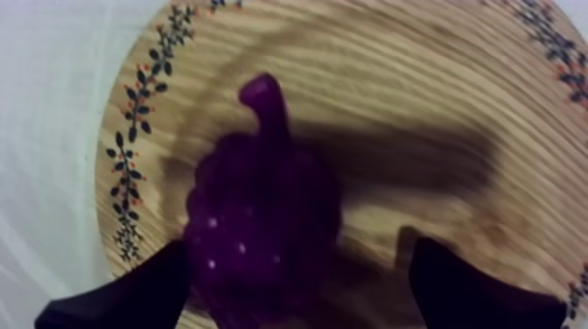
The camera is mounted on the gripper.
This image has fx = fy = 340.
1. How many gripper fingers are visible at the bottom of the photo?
Two gripper fingers are visible.
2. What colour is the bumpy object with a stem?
The bumpy object is dark purple.
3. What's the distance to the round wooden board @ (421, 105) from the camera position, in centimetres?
15.6 cm
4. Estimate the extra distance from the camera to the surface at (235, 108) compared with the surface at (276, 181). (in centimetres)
5.6 cm
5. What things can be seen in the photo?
There is a toy bunch of grapes on a round wooden plate with a leafy border, a pale surface beneath it, and two dark gripper fingers.
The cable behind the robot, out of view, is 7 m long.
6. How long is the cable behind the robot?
The cable is 7 m long.
